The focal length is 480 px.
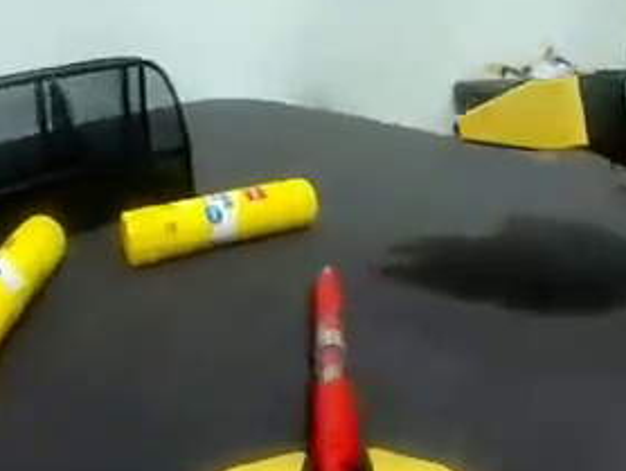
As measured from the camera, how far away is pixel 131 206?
30.6 centimetres

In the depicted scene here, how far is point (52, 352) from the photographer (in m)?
0.174

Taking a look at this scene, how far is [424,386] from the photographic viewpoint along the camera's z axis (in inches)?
6.55

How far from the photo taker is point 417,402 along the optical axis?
15.8cm

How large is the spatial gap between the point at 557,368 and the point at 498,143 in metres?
0.094

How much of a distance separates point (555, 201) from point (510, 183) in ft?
0.160

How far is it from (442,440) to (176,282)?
5.83 inches

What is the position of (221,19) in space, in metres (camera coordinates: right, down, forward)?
(-0.153, -0.356, 0.723)

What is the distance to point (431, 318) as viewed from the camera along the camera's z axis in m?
0.207

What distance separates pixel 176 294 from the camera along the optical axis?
0.725 feet

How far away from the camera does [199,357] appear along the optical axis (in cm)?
17.9

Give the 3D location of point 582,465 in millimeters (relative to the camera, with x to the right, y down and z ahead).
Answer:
(88, 76, 125)

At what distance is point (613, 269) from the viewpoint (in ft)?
0.818

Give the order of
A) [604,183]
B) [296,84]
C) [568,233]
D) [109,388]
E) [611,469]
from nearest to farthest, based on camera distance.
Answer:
[611,469]
[109,388]
[568,233]
[604,183]
[296,84]

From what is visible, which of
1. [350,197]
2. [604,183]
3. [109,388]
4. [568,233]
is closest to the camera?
[109,388]

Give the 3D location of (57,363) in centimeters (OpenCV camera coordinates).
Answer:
(-10.4, 5.1, 16.8)

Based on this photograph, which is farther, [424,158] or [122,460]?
[424,158]

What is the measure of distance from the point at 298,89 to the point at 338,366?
783 millimetres

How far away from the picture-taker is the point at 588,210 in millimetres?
336

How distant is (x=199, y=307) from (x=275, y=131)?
0.360 metres

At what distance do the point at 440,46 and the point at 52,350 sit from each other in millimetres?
1147

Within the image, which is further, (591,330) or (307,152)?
(307,152)

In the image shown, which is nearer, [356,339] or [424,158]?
[356,339]
